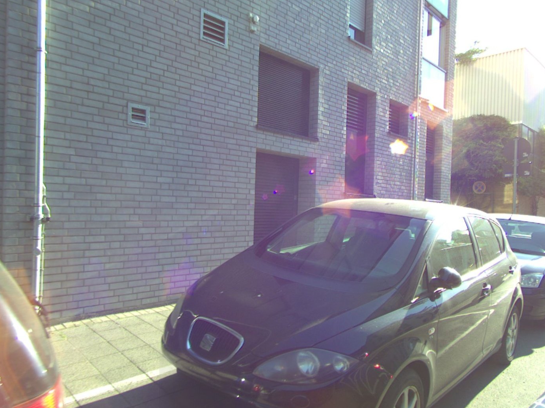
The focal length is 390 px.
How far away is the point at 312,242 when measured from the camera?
3.41m

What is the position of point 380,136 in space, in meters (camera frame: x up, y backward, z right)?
(1.47, -9.16, 2.41)

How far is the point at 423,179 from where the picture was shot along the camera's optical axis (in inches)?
454

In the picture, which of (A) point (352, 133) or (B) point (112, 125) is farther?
(A) point (352, 133)

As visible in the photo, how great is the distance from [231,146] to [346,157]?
10.8 ft

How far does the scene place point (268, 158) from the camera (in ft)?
23.4

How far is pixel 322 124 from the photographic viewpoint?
758 centimetres

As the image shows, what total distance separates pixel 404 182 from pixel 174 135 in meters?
6.69

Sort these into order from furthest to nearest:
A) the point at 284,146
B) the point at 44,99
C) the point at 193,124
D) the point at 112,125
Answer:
1. the point at 284,146
2. the point at 193,124
3. the point at 112,125
4. the point at 44,99

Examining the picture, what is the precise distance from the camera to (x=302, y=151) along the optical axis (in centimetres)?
713

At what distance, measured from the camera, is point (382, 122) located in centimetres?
917

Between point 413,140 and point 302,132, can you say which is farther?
point 413,140

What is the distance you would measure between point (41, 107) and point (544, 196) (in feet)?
82.8

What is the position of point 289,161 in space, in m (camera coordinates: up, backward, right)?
(0.78, -7.62, 0.32)

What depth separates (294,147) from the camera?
694cm

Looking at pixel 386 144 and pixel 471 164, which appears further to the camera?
pixel 471 164

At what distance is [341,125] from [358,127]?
1.14m

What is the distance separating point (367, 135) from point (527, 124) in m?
15.0

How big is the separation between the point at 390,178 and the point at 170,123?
6072 mm

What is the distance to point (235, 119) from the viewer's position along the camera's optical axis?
5988mm

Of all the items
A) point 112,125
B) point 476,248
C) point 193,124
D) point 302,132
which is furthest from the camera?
point 302,132

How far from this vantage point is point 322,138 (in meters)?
7.58

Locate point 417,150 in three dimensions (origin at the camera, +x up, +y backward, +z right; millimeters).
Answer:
(1303, -10391, 3661)
